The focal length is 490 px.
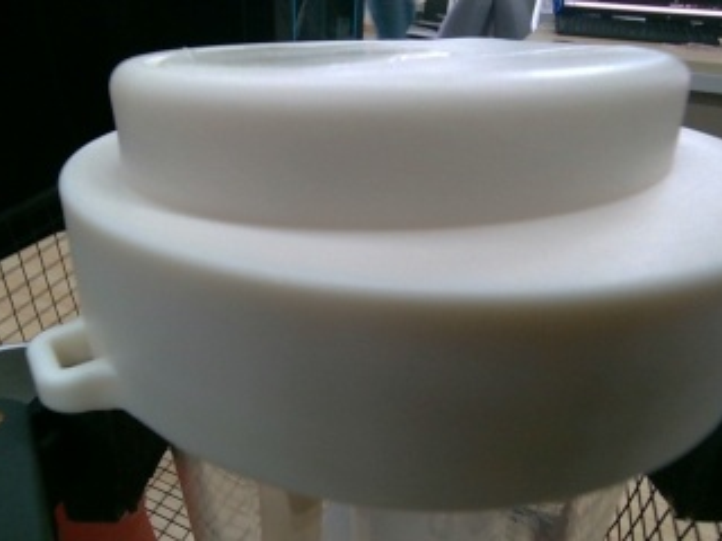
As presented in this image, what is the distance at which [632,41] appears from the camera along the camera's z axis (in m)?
1.33

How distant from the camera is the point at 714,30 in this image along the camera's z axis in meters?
1.25

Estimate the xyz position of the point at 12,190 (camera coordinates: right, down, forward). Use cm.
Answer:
(-39.7, -9.1, 54.0)

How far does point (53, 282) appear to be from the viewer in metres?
0.49

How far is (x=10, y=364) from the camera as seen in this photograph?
0.18 metres

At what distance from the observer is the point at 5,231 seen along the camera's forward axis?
1.543 feet

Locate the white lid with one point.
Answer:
(427,260)

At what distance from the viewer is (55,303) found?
0.46m

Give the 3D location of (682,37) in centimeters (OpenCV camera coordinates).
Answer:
(82.7, -60.2, 128.5)

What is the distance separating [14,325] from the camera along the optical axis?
0.43 meters

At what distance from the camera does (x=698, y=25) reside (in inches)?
49.64
